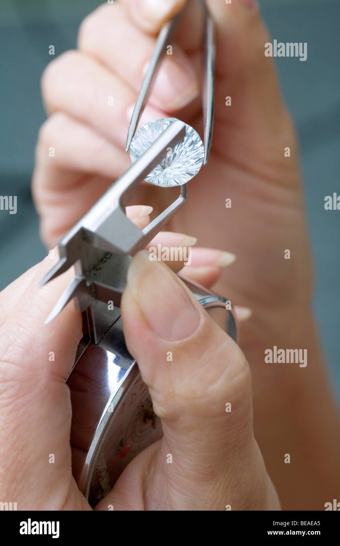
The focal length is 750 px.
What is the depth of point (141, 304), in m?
0.128
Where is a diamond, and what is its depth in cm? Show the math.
Location: (175, 156)
Edge pixels: (136, 132), (197, 171)
Apparent span = √((197 - 136)² + (171 - 132)²) = 72 px
Real span ≈ 1.3 cm
Distance = focal length · real span / apparent span = 750 · 1.3 / 72 = 13.5 cm
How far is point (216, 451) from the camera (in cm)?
14.3
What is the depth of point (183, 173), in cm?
13.8
